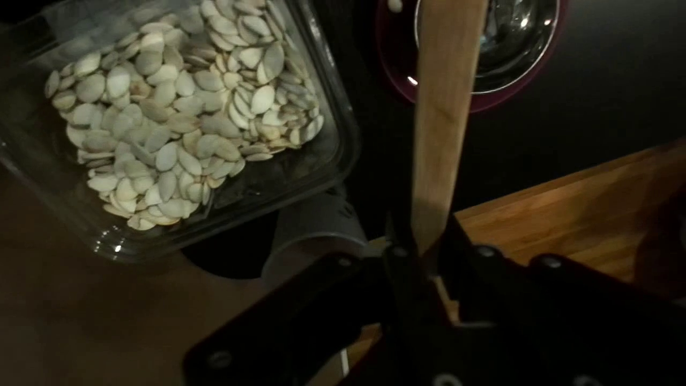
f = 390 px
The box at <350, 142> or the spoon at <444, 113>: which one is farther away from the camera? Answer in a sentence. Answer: It's the box.
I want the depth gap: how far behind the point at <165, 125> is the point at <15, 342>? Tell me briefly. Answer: Roughly 3.9 centimeters.
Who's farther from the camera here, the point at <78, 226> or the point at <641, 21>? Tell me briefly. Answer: The point at <641, 21>, by depth.
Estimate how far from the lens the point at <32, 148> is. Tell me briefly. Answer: Somewhere near 22.0 centimeters.
